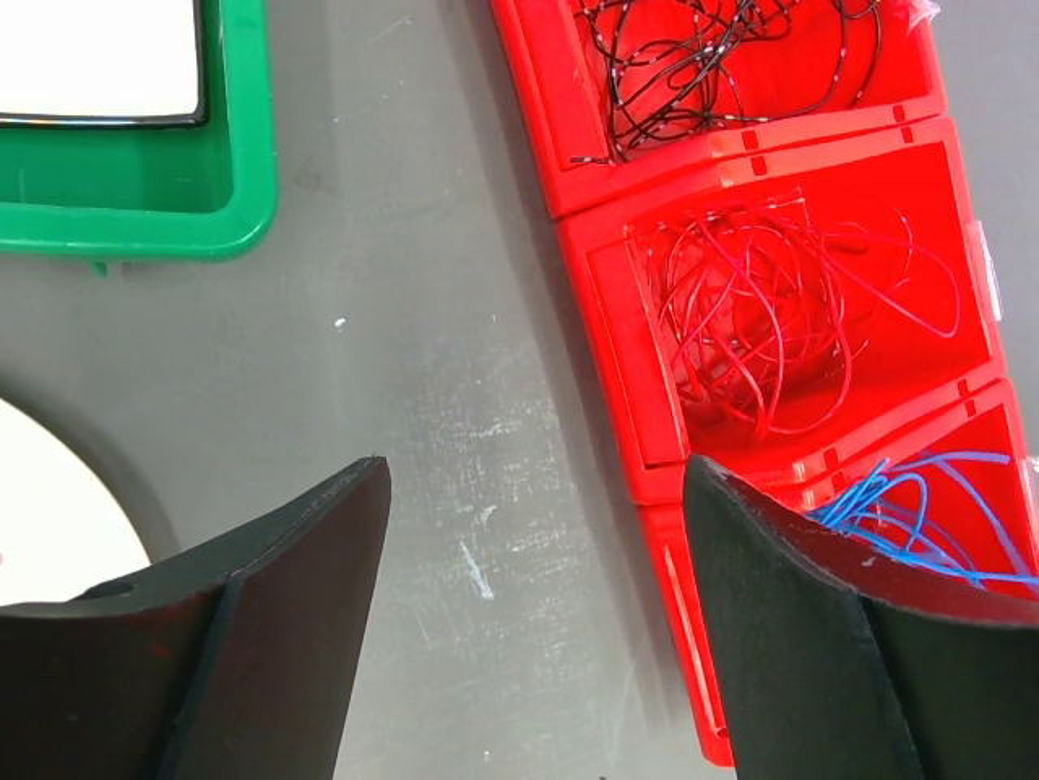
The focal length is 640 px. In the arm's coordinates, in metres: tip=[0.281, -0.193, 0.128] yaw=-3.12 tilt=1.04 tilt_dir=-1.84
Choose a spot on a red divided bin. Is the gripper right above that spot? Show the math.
Red divided bin: at (911, 372)
Going straight down, the gripper lands at: (410, 465)
Offset right in the image ≈ 0.225 m
Offset up in the image ≈ 0.041 m
Image right, in the arm's axes = (cos(yaw), sin(yaw)) = (cos(-3.12), sin(-3.12)) = (-1.000, -0.022)
Image up, in the arm's axes = (-sin(yaw), cos(yaw)) = (0.022, -1.000)
Move = offset right × image right + offset up × image up = 0.225 × (-1.000, -0.022) + 0.041 × (0.022, -1.000) = (-0.224, -0.046) m
Goal = tip + move = (0.281, -0.193) + (-0.224, -0.046) = (0.057, -0.239) m
Length of the move = √((-0.224)² + (-0.046)²) = 0.229 m
Lined up (within 0.02 m)? 0.229 ≥ 0.02, so no
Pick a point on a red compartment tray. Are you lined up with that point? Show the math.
Red compartment tray: at (982, 421)
Going straight down, the gripper lands at: (410, 465)
Offset right in the image ≈ 0.244 m
Offset up in the image ≈ 0.018 m
Image right, in the arm's axes = (cos(yaw), sin(yaw)) = (cos(-3.12), sin(-3.12)) = (-1.000, -0.022)
Image up, in the arm's axes = (-sin(yaw), cos(yaw)) = (0.022, -1.000)
Move = offset right × image right + offset up × image up = 0.244 × (-1.000, -0.022) + 0.018 × (0.022, -1.000) = (-0.244, -0.023) m
Goal = tip + move = (0.281, -0.193) + (-0.244, -0.023) = (0.037, -0.216) m
Length of the move = √((-0.244)² + (-0.023)²) = 0.245 m
Lined up (within 0.02 m)? 0.245 ≥ 0.02, so no
